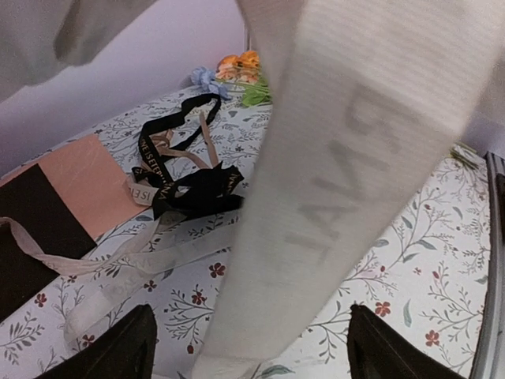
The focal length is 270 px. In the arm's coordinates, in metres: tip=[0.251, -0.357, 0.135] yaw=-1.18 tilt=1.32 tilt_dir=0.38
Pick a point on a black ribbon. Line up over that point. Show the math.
Black ribbon: pixel (193, 189)
Where the gripper would land: (244, 377)
Offset right in the image ≈ -0.066 m
Offset up in the image ≈ 0.206 m
Image right, in the arm's axes = (cos(yaw), sin(yaw)) = (cos(-1.18), sin(-1.18)) = (0.381, -0.925)
Image up, in the arm's axes = (-sin(yaw), cos(yaw)) = (0.925, 0.381)
Move = offset right * image right + offset up * image up = -0.066 * (0.381, -0.925) + 0.206 * (0.925, 0.381) = (0.165, 0.140) m
Goal = tip + move = (0.251, -0.357) + (0.165, 0.140) = (0.416, -0.217) m
Distance to move = sqrt(0.165^2 + 0.140^2) = 0.216 m
Lined up to begin with (within 0.02 m)? 0.216 >= 0.02, so no
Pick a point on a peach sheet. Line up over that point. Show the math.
Peach sheet: pixel (83, 185)
Where the gripper would land: (244, 377)
Offset right in the image ≈ -0.241 m
Offset up in the image ≈ 0.224 m
Image right, in the arm's axes = (cos(yaw), sin(yaw)) = (cos(-1.18), sin(-1.18)) = (0.381, -0.925)
Image up, in the arm's axes = (-sin(yaw), cos(yaw)) = (0.925, 0.381)
Move = offset right * image right + offset up * image up = -0.241 * (0.381, -0.925) + 0.224 * (0.925, 0.381) = (0.115, 0.308) m
Goal = tip + move = (0.251, -0.357) + (0.115, 0.308) = (0.366, -0.049) m
Distance to move = sqrt(0.115^2 + 0.308^2) = 0.329 m
Lined up to begin with (within 0.02 m)? 0.329 >= 0.02, so no
